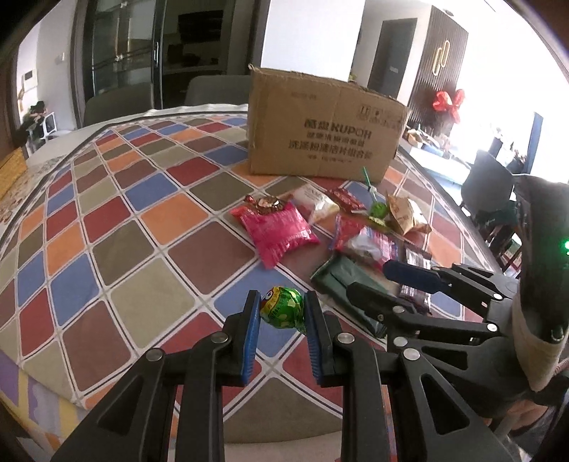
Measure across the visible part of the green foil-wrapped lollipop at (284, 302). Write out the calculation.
True span ≈ 2.3 cm
Opposite edges: (281, 329), (287, 287)
Apparent span = √((287 − 281)² + (329 − 287)²) = 42 px
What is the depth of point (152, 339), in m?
0.139
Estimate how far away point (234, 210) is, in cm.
23.1
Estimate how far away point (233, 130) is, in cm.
44.1
